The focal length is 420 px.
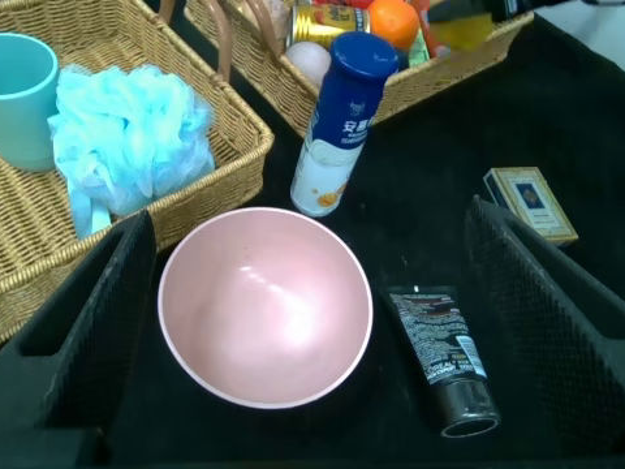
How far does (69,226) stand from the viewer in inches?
13.87

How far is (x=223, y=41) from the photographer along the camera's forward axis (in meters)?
0.376

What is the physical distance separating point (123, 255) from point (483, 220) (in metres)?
0.092

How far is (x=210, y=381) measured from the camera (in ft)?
0.914

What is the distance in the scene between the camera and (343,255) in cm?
32.9

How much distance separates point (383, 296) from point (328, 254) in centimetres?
8.5

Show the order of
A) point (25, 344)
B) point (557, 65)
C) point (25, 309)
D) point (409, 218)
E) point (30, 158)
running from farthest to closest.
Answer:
point (557, 65), point (409, 218), point (30, 158), point (25, 309), point (25, 344)

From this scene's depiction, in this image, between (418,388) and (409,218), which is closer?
(418,388)

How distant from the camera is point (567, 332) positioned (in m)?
0.083

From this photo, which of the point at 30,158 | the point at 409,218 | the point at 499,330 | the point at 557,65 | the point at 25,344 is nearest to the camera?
the point at 25,344

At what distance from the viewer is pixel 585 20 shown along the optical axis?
714mm

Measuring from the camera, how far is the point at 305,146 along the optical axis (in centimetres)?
36.2

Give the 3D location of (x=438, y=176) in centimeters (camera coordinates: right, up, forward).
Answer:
(14.1, 6.5, 48.8)

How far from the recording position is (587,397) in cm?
7.9

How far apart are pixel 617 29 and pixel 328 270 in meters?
0.673

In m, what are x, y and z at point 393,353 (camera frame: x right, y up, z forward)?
(0.068, -0.101, 0.363)

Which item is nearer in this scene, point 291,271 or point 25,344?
point 25,344

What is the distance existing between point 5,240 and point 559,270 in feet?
1.286

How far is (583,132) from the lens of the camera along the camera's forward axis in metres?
0.590

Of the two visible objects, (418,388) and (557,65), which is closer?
(418,388)

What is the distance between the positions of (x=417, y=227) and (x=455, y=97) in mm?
234

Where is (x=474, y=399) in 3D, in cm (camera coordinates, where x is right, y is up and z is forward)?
(11.6, -11.9, 31.3)

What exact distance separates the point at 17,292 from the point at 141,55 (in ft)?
1.067
